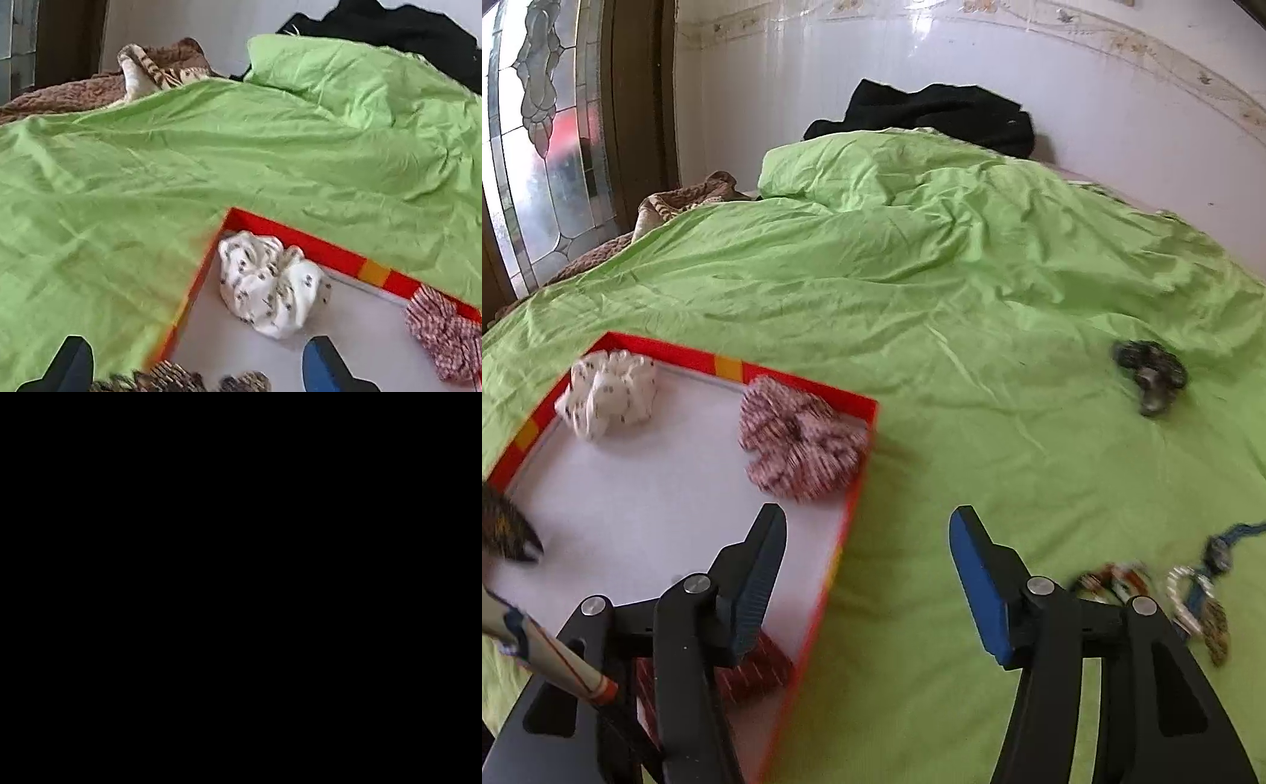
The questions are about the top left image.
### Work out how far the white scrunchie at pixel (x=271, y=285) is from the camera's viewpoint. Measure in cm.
Close to 24.6 cm.

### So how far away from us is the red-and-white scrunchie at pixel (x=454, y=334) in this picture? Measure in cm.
Roughly 27.9 cm.

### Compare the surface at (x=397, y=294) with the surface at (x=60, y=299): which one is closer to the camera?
The surface at (x=60, y=299), I think.

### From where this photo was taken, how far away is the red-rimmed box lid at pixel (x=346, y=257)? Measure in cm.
The depth is 33.4 cm.

